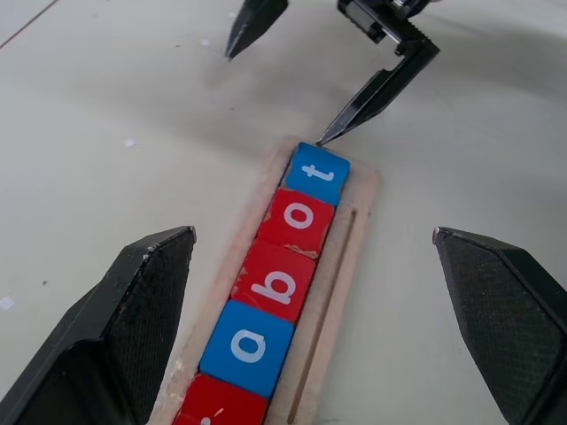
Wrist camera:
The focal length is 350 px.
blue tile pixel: x=245, y=347
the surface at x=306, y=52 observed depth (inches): 9.5
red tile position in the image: x=221, y=409
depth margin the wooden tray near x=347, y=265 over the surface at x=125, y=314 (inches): 4.5
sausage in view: no
